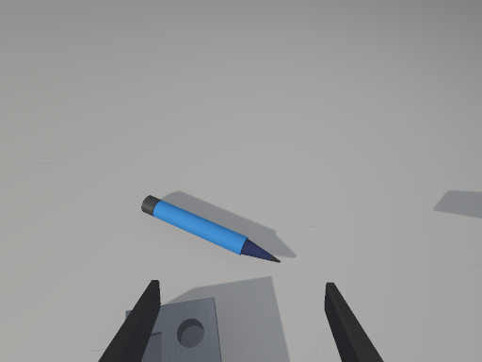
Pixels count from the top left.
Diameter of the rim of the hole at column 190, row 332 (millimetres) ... 21 millimeters
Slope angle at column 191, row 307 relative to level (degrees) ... 0 degrees
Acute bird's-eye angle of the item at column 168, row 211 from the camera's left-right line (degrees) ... 25 degrees
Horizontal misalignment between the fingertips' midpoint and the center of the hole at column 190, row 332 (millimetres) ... 37 millimeters
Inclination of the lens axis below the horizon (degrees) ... 54 degrees
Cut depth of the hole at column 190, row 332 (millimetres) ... 24 millimeters
